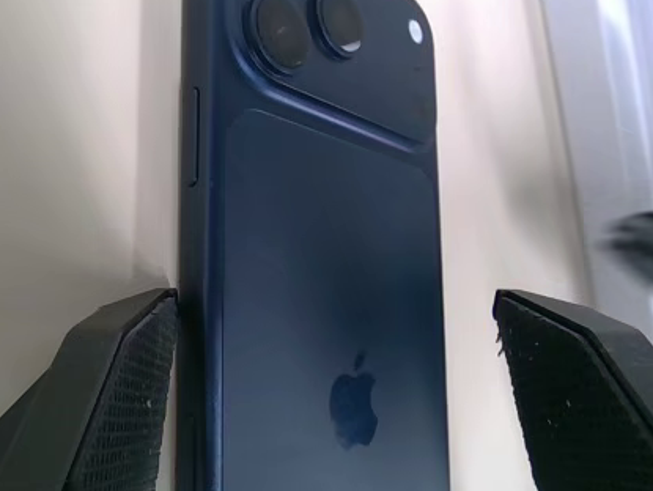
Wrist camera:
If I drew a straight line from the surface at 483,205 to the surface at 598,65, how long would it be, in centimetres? 10.4 centimetres
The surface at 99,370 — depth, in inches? 2.8 inches
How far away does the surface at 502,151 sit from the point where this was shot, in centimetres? 20.9 centimetres
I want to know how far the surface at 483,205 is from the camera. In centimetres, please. 19.3 centimetres
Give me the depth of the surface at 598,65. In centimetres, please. 25.4 centimetres
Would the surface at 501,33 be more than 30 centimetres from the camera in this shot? no
